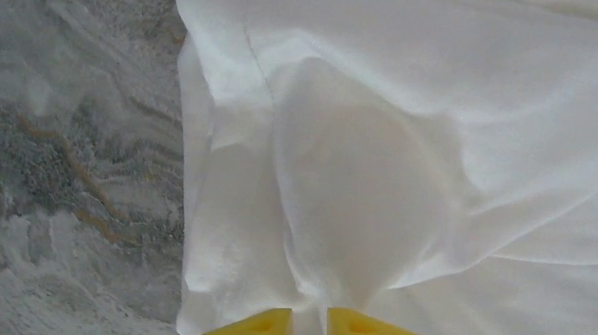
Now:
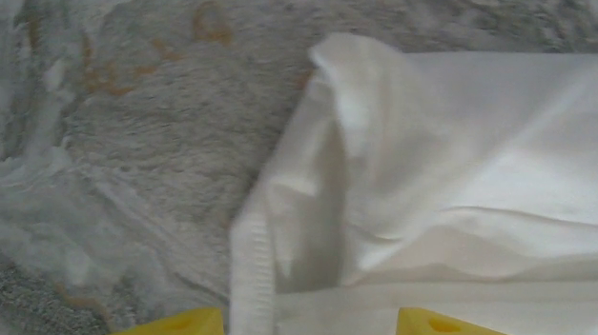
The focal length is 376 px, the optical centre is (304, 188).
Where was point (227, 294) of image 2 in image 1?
[182, 118]
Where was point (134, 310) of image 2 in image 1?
[92, 141]
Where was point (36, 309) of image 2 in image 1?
[3, 144]
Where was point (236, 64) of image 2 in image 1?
out of view
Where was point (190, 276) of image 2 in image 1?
[145, 100]
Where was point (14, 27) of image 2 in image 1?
out of view
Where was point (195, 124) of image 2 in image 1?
out of view
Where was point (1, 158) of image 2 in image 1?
out of view
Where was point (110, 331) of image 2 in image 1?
[71, 164]
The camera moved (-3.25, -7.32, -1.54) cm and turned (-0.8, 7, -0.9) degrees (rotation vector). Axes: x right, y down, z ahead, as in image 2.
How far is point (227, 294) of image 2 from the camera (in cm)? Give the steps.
Match in image 1: (182, 118)
Lens distortion: small
Without the rotation = (182, 118) rotated by (0.8, -7, 0.9) degrees = (130, 107)
Shift in y = 107 − 294 = -187 px
Pixels from centre = 107 − 188 = -81 px
Depth = (focal length × move down − pixels from centre × move ahead) ÷ shift = (376 × (-7.32) − (-81) × (-1.54)) ÷ (-187) = (-2752.32 − 124.74) ÷ (-187) = -2877.06 ÷ (-187) = 15.4 cm
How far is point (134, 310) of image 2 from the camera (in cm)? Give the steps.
Match in image 1: (92, 141)
Lens distortion: small
Without the rotation = (92, 141) rotated by (0.8, -7, 0.9) degrees = (27, 128)
Shift in y = 128 − 310 = -182 px
Pixels from centre = 128 − 188 = -60 px
Depth = (focal length × move down − pixels from centre × move ahead) ÷ shift = (376 × (-7.32) − (-60) × (-1.54)) ÷ (-182) = (-2752.32 − 92.4) ÷ (-182) = -2844.72 ÷ (-182) = 15.6 cm
